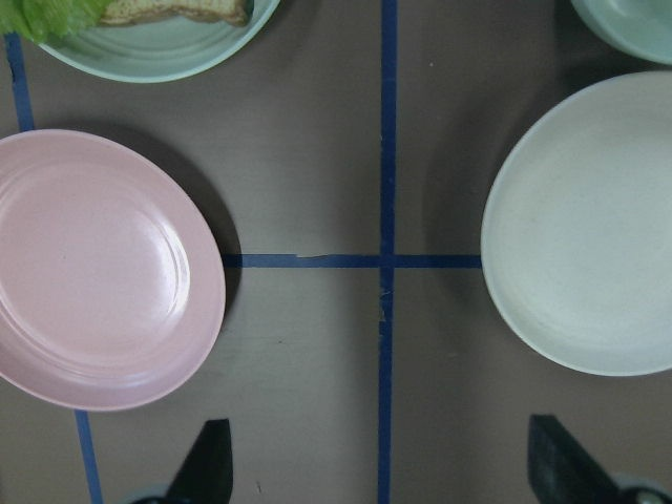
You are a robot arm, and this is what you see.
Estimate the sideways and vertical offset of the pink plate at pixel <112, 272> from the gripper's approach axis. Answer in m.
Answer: left 0.177 / up 0.022
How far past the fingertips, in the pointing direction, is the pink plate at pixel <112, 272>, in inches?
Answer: 7.6
